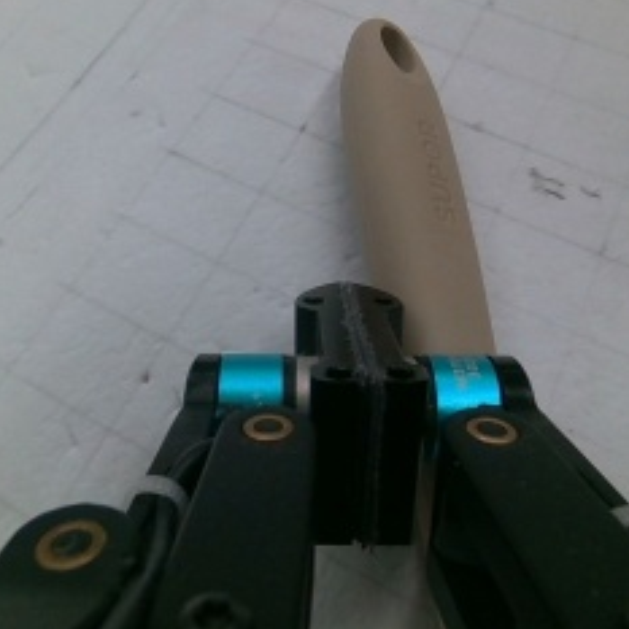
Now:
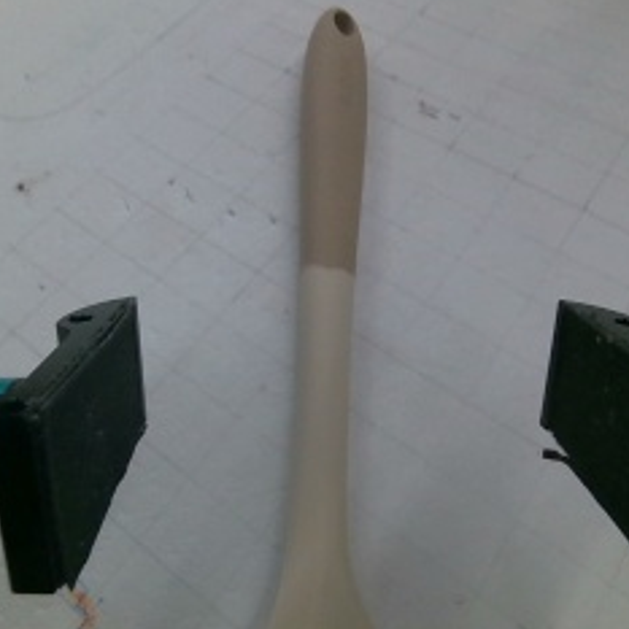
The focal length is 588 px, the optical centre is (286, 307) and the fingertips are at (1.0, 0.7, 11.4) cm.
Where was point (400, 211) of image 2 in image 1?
[552, 390]
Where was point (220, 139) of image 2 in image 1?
[215, 275]
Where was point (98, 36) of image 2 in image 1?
out of view
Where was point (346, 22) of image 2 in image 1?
[398, 40]
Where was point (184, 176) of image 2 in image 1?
[168, 362]
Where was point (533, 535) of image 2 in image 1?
out of view
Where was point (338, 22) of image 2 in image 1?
[386, 42]
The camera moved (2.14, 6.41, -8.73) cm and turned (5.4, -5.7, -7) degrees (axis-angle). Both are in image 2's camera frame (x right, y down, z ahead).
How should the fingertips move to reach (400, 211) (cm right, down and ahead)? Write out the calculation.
In image 1: (552, 390)
Lens distortion: small
Corrected for the turn = (552, 390) rotated by (-5.4, 5.7, 7) degrees = (616, 492)
Parallax in y = 492 - 211 = 281 px
Pixels from centre = 492 - 307 = 185 px
Depth = (focal length * move down - pixels from centre * move ahead) / parallax = (588 * 6.41 - 185 * (-8.73)) / 281 = (3769.08 - (-1615.05)) / 281 = 5384.13 / 281 = 19.2 cm
Right of the camera = (x - centre x) * depth / focal length = (400 - 286) * 19.2 / 588 = 3.7 cm
Down from the camera = (y - centre y) * depth / focal length = (211 - 307) * 19.2 / 588 = -3.1 cm
Offset = (right, down, depth) - fingertips = (3.7, -3.1, 19.2) - (1.0, 0.7, 11.4) = (2.7, -3.8, 7.8) cm
Between the fingers? no
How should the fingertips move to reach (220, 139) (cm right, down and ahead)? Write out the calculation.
In image 1: (215, 275)
Lens distortion: small
Corrected for the turn = (215, 275) rotated by (-5.4, 5.7, 7) degrees = (275, 326)
Parallax in y = 326 - 139 = 187 px
Pixels from centre = 326 - 307 = 19 px
Depth = (focal length * move down - pixels from centre * move ahead) / parallax = (588 * 6.41 - 19 * (-8.73)) / 187 = (3769.08 - (-165.87)) / 187 = 3934.95 / 187 = 21.0 cm
Right of the camera = (x - centre x) * depth / focal length = (220 - 286) * 21.0 / 588 = -2.4 cm
Down from the camera = (y - centre y) * depth / focal length = (139 - 307) * 21.0 / 588 = -6.0 cm
Offset = (right, down, depth) - fingertips = (-2.4, -6.0, 21.0) - (1.0, 0.7, 11.4) = (-3.4, -6.7, 9.6) cm
Between the fingers? no
